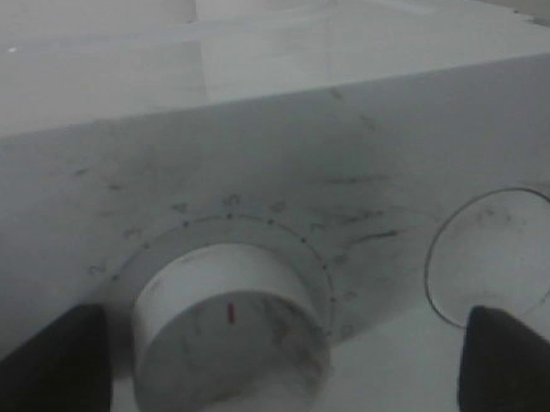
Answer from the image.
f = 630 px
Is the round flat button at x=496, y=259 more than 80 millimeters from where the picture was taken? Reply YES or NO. YES
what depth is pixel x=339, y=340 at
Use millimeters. The depth is 140 millimeters.
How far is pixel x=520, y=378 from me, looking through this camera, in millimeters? Depth: 97 millimeters.
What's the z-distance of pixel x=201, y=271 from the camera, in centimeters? Approximately 11.6 centimeters.
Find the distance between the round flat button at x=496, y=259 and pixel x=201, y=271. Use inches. I'd say 2.7 inches.
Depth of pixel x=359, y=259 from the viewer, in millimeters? It's 133 millimeters away.
